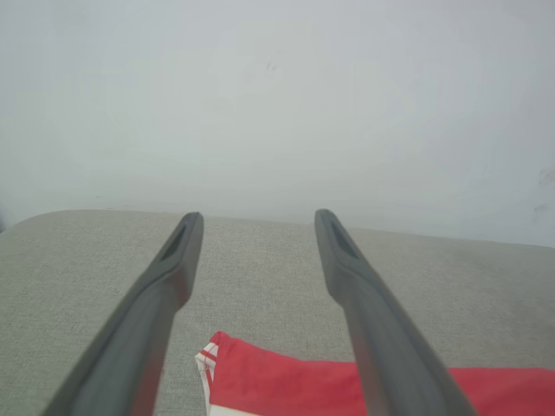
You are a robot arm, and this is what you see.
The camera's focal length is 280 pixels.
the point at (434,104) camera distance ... 0.611 m
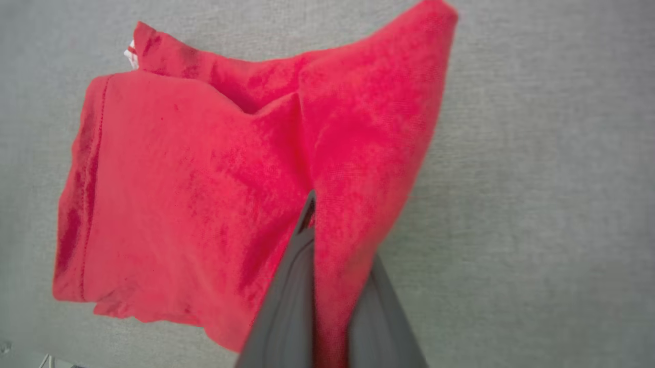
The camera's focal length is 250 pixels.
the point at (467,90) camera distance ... 0.137 m
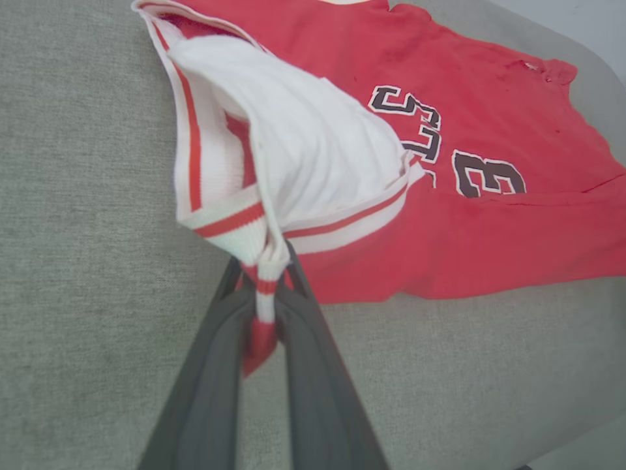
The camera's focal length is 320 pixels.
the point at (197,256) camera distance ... 0.162 m
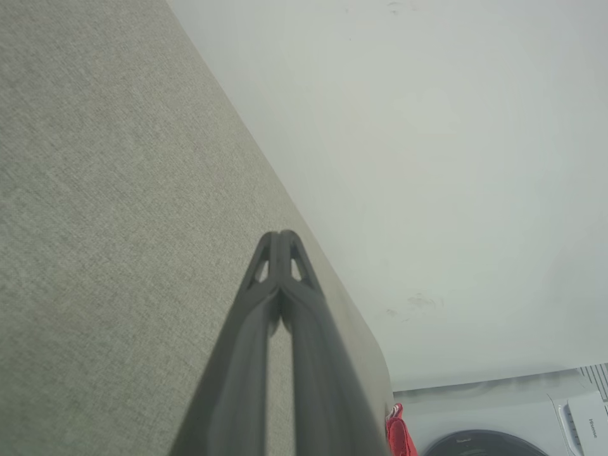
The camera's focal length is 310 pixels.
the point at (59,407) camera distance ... 0.135 m
